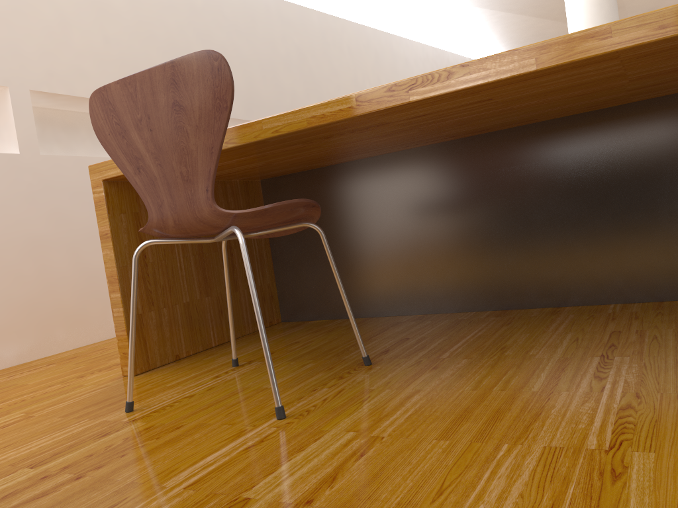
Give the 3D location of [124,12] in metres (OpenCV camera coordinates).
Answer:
(-1.02, -1.15, 2.79)

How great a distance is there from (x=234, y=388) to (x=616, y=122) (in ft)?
4.11

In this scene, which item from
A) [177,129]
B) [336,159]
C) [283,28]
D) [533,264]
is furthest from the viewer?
[283,28]

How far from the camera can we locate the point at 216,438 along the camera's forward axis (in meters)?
1.02

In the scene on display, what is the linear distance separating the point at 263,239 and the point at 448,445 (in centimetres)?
150

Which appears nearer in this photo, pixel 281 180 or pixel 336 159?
pixel 336 159

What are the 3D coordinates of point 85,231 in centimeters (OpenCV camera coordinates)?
(-107, -10, 248)

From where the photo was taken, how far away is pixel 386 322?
194cm

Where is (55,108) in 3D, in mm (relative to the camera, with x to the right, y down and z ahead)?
(-1287, -659, 2664)

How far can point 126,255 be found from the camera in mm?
1673

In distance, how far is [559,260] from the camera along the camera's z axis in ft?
5.75

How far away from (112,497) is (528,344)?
3.07ft

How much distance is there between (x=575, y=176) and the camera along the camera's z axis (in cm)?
171

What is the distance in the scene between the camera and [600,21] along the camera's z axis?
203 inches

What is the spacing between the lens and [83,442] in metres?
1.11

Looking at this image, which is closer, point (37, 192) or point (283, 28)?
point (37, 192)

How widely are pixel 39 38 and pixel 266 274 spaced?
1355mm

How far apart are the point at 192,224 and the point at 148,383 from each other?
56cm

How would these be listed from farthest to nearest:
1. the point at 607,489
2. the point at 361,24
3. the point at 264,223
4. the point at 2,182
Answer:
the point at 361,24
the point at 2,182
the point at 264,223
the point at 607,489

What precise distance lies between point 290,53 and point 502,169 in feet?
8.61

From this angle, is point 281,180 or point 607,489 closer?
point 607,489

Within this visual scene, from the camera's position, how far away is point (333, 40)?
15.0 ft

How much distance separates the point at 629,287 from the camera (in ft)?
5.47
